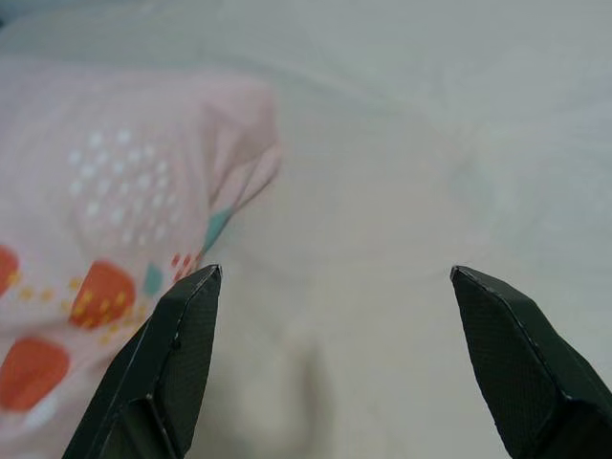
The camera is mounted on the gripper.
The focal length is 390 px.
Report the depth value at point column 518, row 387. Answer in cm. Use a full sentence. Looking through the camera, point column 518, row 387 is about 7.8 centimeters away.
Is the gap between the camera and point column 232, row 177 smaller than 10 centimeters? No.
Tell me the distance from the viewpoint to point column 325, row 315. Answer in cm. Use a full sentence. The range from the camera to point column 325, row 315 is 26.3 centimeters.
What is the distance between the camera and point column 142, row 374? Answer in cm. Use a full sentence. The estimated depth of point column 142, row 374 from the camera is 6.9 centimeters.
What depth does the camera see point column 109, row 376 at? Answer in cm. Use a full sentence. The camera sees point column 109, row 376 at a depth of 6.9 centimeters.
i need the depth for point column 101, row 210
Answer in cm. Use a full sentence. In this image, the depth of point column 101, row 210 is roughly 22.7 centimeters.
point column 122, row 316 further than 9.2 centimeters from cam Yes.
